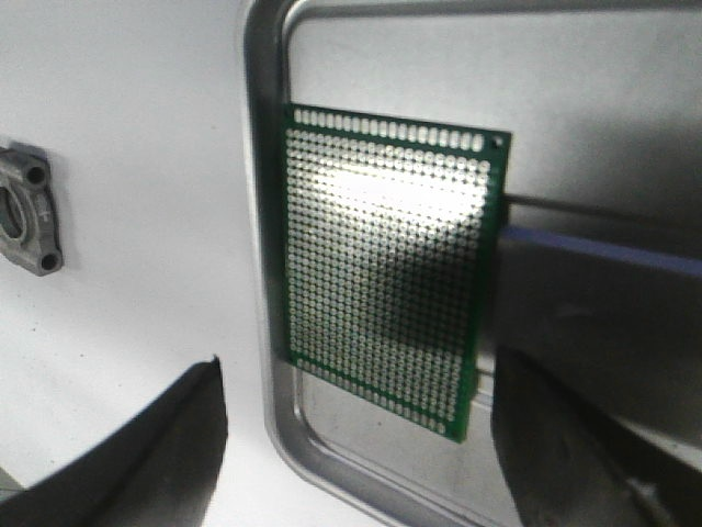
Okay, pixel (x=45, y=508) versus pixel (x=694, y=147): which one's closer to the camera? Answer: pixel (x=45, y=508)
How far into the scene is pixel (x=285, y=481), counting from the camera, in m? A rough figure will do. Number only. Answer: 0.20
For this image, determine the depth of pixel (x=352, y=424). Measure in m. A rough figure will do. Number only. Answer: 0.16
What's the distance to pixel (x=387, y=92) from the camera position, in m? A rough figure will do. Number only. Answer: 0.12
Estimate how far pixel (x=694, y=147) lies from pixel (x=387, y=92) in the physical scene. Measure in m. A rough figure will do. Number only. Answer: 0.06
